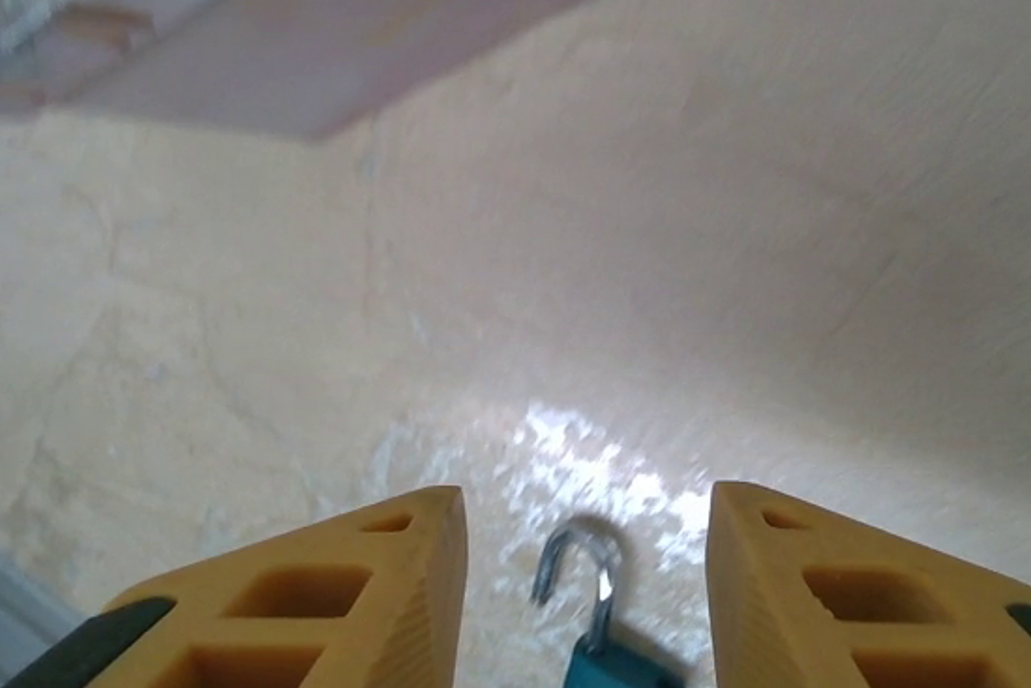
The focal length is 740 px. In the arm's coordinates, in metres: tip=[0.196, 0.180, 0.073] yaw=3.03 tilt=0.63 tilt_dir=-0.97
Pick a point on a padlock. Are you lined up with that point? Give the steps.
Padlock: pixel (608, 673)
Spot straight below the gripper: (725, 416)
Error right in the picture ≈ -0.023 m
Error up in the picture ≈ -0.056 m
Picture right, in the arm's axes = (cos(yaw), sin(yaw)) = (cos(3.03), sin(3.03)) = (-0.994, 0.111)
Picture up, in the arm's axes = (-sin(yaw), cos(yaw)) = (-0.111, -0.994)
Move = error right × picture right + error up × picture up = -0.023 × (-0.994, 0.111) + (-0.056) × (-0.111, -0.994) = (0.029, 0.053) m
New position = tip + move = (0.196, 0.180) + (0.029, 0.053) = (0.225, 0.233) m
Length of the move = √(0.029² + 0.053²) = 0.060 m
Lined up (within 0.02 m)? 0.060 ≥ 0.02, so no
